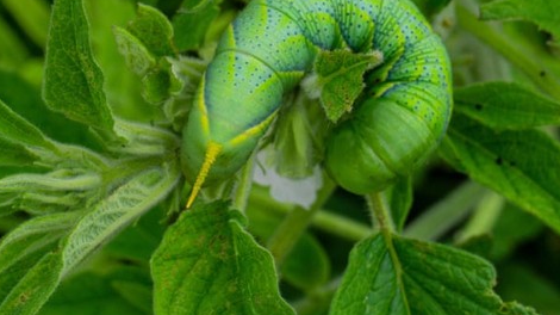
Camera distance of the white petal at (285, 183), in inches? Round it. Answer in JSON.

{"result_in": 10}

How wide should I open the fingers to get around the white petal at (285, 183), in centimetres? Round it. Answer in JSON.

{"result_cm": 1}

